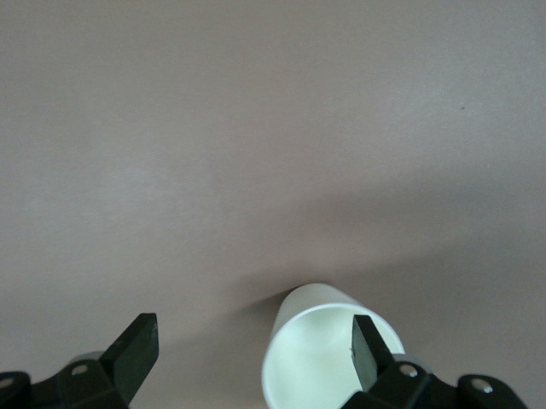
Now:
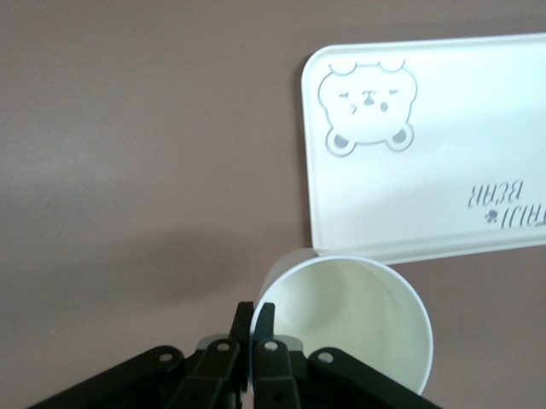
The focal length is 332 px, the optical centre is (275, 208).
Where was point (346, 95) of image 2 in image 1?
out of view
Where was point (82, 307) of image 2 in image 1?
[278, 142]
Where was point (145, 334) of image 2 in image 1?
[361, 176]
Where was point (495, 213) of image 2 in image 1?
out of view
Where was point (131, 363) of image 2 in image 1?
on the gripper
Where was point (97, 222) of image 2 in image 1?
[293, 25]
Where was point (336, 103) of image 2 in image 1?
out of view
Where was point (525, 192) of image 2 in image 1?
out of view
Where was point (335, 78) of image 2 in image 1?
out of view
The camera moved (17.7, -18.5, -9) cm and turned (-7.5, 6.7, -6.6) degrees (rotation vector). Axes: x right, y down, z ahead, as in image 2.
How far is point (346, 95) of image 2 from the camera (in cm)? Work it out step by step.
In image 1: out of view, so can't triangulate
Depth by eye ≈ 32.5 cm
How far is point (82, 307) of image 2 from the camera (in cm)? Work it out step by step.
In image 1: (278, 142)
Lens distortion: small
With the camera's turn undone = (278, 142) rotated by (7.5, -6.7, 6.6) degrees = (249, 94)
Parallax in y = 94 − 307 = -213 px
Pixels from centre = 94 − 208 = -114 px
Depth = (focal length × move down − pixels from centre × move ahead) / parallax = (332 × (-18.5) − (-114) × (-9)) / (-213) = (-6142 − 1026) / (-213) = -7168 / (-213) = 33.7 cm
